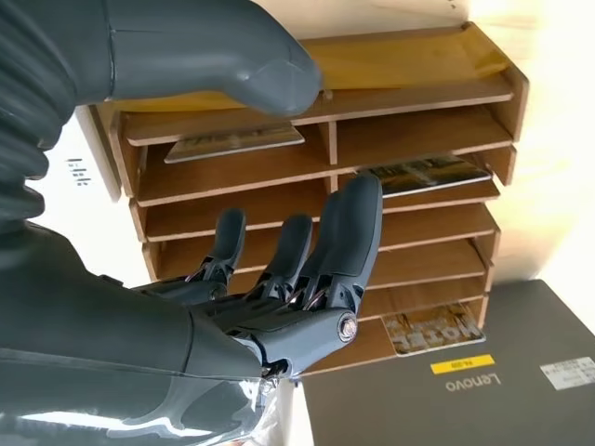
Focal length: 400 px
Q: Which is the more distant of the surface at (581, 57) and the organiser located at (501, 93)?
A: surface at (581, 57)
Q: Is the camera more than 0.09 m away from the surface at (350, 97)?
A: yes
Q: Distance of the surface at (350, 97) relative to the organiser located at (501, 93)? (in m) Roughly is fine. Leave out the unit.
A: 0.08
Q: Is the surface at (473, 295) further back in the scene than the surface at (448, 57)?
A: yes
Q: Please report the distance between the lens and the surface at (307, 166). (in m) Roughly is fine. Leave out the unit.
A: 0.20
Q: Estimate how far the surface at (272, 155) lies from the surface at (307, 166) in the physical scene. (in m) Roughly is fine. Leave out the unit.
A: 0.02
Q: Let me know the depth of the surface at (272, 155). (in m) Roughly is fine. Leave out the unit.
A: 0.21
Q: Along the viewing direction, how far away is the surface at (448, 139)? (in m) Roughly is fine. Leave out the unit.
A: 0.21
